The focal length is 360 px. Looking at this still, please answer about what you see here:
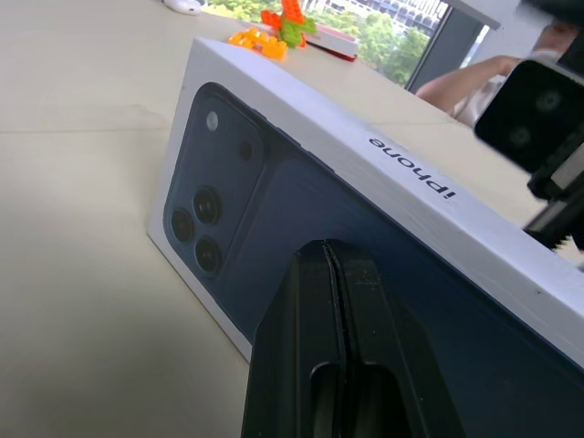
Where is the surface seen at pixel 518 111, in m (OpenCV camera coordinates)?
(0.103, -0.051, 0.163)

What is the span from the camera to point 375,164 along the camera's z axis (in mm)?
93

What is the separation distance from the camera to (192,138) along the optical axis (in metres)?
0.130

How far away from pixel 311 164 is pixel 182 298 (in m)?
0.087

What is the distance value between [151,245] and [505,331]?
0.146 meters

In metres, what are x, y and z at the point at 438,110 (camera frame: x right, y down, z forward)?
(0.288, -0.222, 0.715)

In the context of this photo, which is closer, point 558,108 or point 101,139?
point 558,108

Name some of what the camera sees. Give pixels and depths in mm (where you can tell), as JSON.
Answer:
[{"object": "beige bench", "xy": [83, 237]}, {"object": "white cardboard lid", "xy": [301, 174], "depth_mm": 106}]

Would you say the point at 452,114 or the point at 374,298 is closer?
the point at 374,298

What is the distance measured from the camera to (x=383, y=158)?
0.099 m

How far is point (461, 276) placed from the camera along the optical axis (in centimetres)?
8.5

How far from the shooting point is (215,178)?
0.417 feet

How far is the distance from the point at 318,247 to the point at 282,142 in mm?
35

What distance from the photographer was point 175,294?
6.04 inches

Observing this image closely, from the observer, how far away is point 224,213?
0.418 feet

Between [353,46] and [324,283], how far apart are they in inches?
28.48

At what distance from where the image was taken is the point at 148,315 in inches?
5.55

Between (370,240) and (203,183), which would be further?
(203,183)
